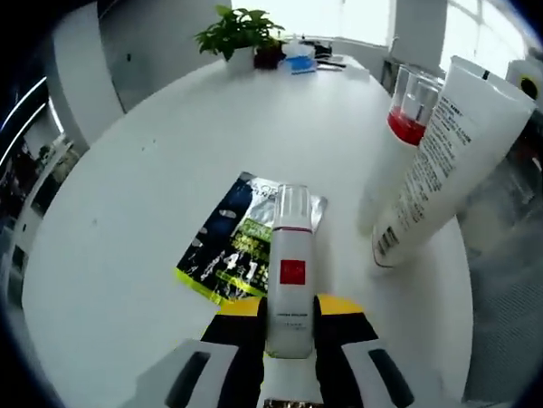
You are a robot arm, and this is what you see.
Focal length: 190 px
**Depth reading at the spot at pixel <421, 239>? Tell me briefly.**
88 mm, roughly.

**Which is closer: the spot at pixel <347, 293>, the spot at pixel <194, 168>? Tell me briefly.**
Looks like the spot at pixel <347, 293>.

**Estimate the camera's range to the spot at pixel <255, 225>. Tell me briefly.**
It's 205 mm away.

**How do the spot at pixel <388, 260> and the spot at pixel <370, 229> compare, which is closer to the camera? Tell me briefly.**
The spot at pixel <388, 260> is closer.

